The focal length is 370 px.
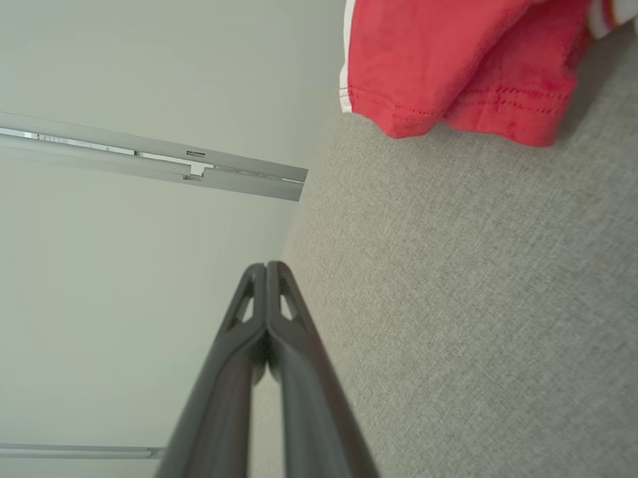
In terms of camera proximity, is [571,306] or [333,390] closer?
[333,390]

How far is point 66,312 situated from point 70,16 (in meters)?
0.61

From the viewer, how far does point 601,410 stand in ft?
0.42

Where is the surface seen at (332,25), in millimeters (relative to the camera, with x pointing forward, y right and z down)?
(630, 23, -355)

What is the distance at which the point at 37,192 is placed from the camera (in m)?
0.62

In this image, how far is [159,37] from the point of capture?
1.857 feet

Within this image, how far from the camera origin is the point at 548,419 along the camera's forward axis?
143 mm

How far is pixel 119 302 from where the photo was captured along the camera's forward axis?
79.0 centimetres

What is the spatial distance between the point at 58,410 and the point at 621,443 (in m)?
1.21

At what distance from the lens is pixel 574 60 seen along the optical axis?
0.14 metres

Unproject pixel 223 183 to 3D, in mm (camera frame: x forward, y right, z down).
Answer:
(717, -186, -110)

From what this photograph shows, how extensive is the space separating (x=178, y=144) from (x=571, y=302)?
0.65 m

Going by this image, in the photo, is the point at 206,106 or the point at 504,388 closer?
the point at 504,388

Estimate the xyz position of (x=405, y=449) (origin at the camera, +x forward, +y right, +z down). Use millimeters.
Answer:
(201, 45, 111)

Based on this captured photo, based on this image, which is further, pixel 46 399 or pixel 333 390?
pixel 46 399

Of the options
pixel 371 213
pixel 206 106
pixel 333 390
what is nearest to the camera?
pixel 333 390

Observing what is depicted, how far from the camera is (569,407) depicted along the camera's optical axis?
137mm

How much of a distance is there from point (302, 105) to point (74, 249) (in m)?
0.54

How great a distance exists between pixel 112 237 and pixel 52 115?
10.01 inches

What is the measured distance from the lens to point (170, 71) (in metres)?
0.60

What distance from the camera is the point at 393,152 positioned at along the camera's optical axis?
250 millimetres

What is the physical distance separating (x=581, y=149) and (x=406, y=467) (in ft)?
0.54

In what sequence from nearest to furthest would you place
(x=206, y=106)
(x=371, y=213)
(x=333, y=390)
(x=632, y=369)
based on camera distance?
(x=333, y=390), (x=632, y=369), (x=371, y=213), (x=206, y=106)
